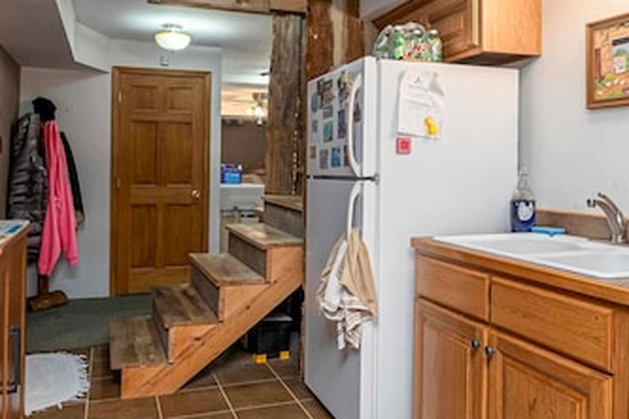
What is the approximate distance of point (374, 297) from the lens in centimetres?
252

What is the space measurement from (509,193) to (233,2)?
103 inches

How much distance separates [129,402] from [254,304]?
0.79 meters

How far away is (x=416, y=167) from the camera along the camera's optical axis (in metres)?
2.57

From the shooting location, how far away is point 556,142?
8.61 feet

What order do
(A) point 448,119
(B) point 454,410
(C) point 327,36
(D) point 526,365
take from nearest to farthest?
(D) point 526,365 → (B) point 454,410 → (A) point 448,119 → (C) point 327,36

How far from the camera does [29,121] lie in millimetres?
5360

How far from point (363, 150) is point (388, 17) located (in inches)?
51.2

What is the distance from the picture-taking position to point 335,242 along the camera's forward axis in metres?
2.83

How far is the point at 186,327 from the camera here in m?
3.39

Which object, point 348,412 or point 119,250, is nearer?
point 348,412

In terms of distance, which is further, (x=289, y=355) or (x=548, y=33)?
(x=289, y=355)

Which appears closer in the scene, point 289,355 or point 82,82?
point 289,355

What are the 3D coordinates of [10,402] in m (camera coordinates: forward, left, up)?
(2.34, 1.06, -0.69)

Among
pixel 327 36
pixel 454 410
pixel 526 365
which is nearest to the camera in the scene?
pixel 526 365

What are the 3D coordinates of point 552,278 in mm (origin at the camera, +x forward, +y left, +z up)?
(1641, -642, -186)

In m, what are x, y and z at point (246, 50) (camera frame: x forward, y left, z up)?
(6.27, 0.63, 1.54)

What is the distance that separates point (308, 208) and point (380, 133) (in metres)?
0.86

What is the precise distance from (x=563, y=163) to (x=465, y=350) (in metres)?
0.99

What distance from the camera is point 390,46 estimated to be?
9.25ft

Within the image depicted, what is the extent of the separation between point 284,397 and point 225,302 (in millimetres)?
600

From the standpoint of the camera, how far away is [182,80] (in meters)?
6.12

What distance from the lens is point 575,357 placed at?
1551 mm
